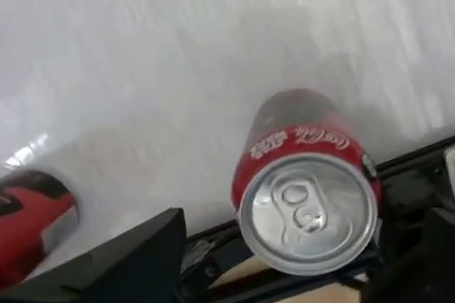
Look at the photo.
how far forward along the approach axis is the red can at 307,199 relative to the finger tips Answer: approx. 2.8cm
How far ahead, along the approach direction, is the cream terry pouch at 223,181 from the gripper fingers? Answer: not visible
